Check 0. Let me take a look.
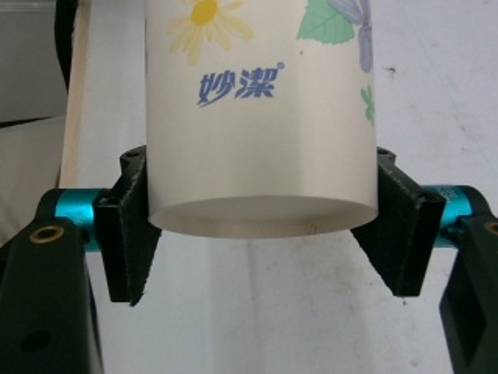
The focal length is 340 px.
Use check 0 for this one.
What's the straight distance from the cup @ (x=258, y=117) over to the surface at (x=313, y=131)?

1.2 cm

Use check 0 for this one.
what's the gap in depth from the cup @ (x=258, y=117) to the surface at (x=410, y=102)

21.5 cm

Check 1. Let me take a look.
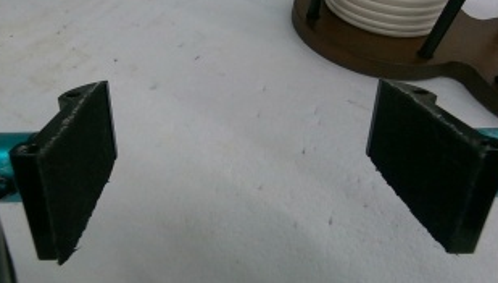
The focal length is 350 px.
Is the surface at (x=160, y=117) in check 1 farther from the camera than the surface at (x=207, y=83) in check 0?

yes

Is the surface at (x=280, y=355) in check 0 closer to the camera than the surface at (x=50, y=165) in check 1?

no

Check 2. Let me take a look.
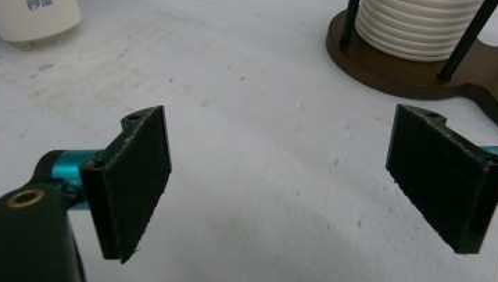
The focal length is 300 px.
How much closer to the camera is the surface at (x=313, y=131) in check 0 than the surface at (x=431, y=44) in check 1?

11.4 cm

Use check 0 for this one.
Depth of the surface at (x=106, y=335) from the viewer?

18.6 cm

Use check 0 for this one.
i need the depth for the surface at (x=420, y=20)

33.4 cm

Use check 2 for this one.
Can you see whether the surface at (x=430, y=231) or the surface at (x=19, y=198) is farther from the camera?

the surface at (x=430, y=231)

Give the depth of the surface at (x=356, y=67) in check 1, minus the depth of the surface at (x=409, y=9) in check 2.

2.7 cm

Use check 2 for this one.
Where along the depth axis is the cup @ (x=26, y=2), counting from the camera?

17.9 cm

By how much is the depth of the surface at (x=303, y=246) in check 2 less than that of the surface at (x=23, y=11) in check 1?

8.3 cm

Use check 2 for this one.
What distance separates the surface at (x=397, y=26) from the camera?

17.7 cm

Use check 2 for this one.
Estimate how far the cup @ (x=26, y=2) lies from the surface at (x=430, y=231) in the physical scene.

24.6 cm

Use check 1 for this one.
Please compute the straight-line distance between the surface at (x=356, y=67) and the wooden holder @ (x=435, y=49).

4.4 cm

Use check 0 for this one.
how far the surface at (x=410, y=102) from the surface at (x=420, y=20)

10.8 cm

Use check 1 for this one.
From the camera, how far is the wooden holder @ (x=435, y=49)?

19.7 cm

